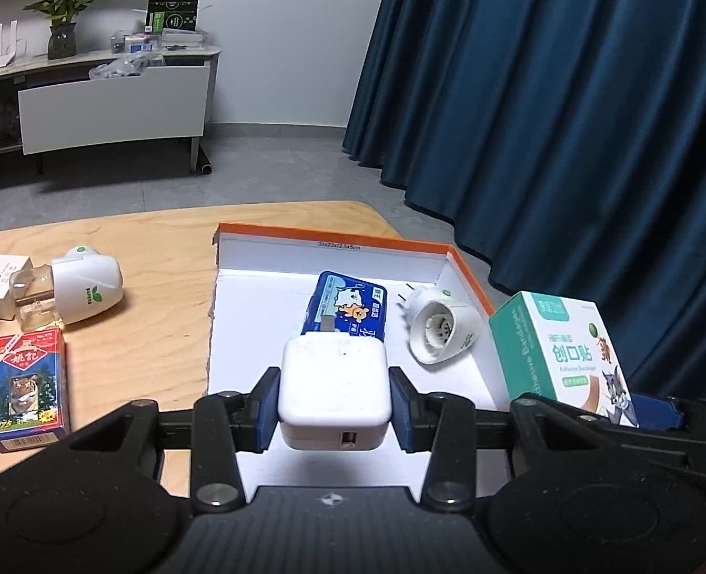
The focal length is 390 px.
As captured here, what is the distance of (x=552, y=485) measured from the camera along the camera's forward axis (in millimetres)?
57

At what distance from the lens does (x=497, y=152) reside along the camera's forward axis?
43.84 inches

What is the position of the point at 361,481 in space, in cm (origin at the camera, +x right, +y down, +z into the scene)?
(0.6, 11.9, 22.0)

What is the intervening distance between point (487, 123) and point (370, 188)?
0.542m

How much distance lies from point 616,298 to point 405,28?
1.217 meters

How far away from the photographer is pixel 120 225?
0.362 m

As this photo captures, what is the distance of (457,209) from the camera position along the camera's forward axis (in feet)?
4.483

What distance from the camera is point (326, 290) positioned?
0.303m

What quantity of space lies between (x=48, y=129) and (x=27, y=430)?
3.571 feet

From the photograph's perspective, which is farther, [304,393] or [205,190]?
[205,190]

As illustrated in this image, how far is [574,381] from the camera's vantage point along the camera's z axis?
160mm

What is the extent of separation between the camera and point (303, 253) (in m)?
0.348

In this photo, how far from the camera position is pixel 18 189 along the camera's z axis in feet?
3.147

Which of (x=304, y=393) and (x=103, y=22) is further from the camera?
(x=103, y=22)

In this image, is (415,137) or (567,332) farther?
(415,137)

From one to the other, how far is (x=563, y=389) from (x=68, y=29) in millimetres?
1479

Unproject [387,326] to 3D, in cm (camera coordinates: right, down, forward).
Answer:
(3.0, 3.4, 33.8)

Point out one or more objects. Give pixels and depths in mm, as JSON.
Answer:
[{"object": "white USB charger", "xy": [333, 393], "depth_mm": 132}, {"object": "bandage box", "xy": [560, 358], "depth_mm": 165}, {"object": "orange-edged white box", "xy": [465, 270], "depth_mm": 361}, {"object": "blue card pack", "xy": [28, 393], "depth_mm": 178}, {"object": "wooden table", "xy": [152, 254], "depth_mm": 338}, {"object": "blue tissue pack", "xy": [347, 308], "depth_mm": 293}]
